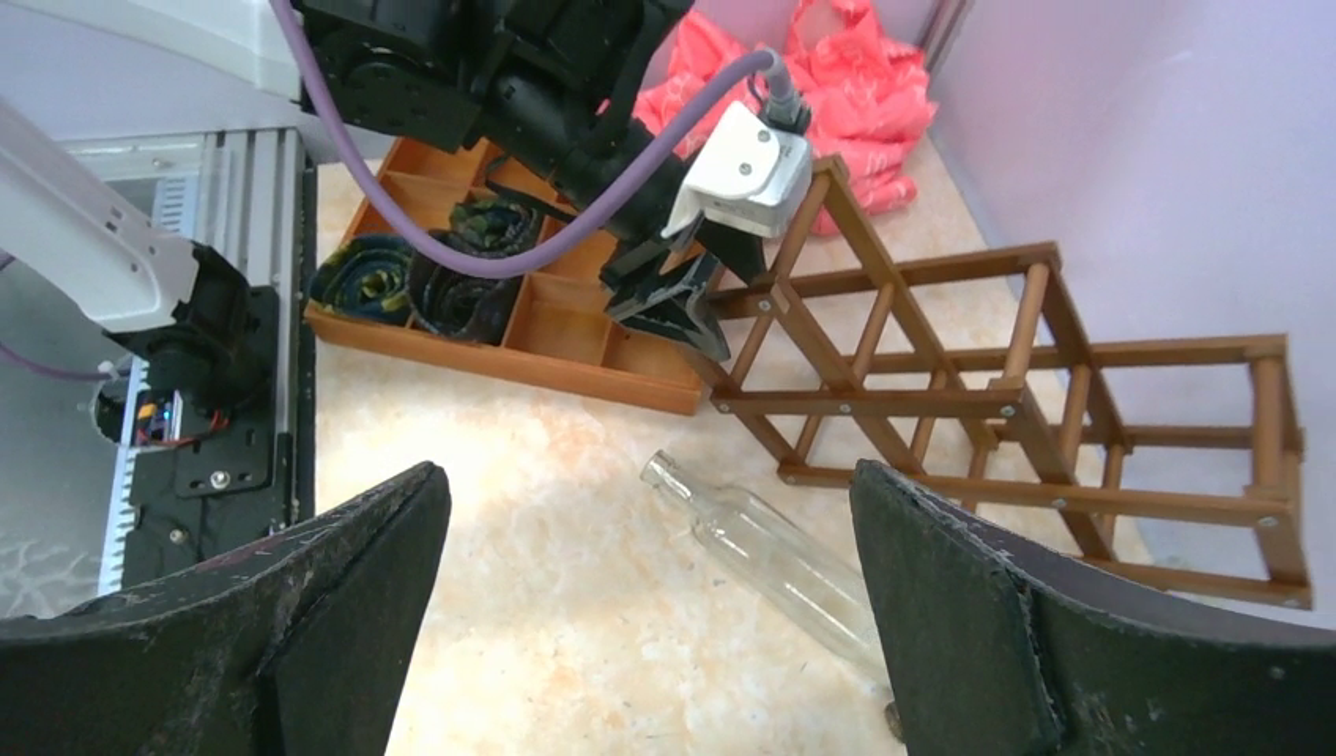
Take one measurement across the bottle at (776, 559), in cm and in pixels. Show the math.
Real size ≈ 6.3 cm
Edges: (755, 588), (800, 530)
Apparent size = √((800 - 755)² + (588 - 530)²) = 73 px
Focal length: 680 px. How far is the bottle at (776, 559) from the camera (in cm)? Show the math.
Distance = focal length · real size / apparent size = 680 · 6.3 / 73 = 58.7 cm
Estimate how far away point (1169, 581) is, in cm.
46.9
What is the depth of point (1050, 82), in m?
0.663
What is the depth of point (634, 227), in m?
0.353
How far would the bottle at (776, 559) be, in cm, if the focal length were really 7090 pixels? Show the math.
Distance = focal length · real size / apparent size = 7090 · 6.3 / 73 = 611.9 cm
